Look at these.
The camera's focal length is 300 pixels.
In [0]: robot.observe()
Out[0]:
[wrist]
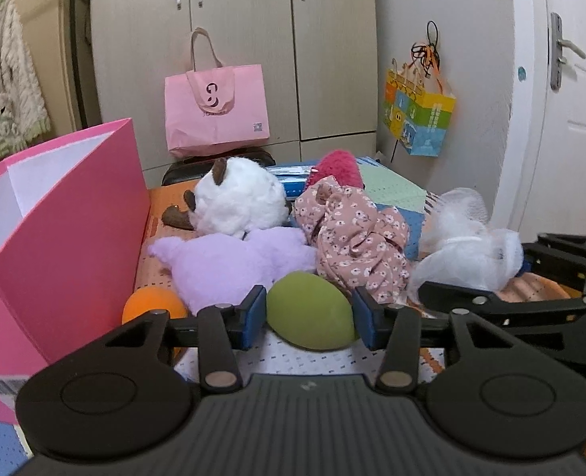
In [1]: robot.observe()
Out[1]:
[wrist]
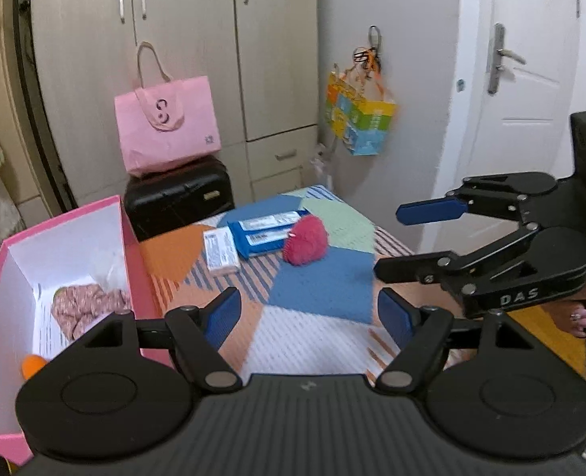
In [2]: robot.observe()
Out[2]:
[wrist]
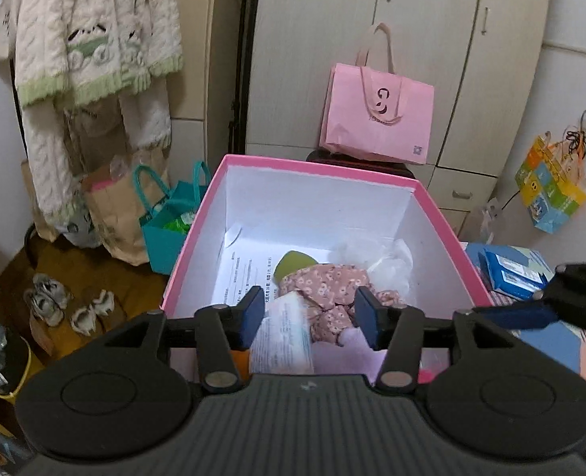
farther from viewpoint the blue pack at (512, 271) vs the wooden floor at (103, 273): wooden floor
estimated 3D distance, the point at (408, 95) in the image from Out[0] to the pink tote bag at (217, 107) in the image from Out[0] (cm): 57.0
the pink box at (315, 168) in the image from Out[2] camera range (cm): 29.0
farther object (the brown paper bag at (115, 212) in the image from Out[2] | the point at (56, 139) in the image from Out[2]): brown paper bag at (115, 212) in the image from Out[2]
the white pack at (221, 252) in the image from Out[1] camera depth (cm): 38.7
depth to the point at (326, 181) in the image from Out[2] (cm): 29.8
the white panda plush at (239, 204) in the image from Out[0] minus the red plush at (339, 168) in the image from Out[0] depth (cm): -5.6
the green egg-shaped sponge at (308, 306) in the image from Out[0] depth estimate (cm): 15.8
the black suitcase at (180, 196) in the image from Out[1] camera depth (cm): 86.2
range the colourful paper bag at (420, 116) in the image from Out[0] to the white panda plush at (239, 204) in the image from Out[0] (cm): 70.5
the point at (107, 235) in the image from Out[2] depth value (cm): 85.9
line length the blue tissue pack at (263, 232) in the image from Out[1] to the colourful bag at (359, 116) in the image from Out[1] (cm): 59.9
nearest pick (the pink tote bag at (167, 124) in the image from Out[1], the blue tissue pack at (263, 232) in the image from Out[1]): blue tissue pack
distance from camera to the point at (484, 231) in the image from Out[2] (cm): 106.7
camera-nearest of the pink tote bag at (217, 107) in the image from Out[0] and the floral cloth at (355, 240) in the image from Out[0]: floral cloth
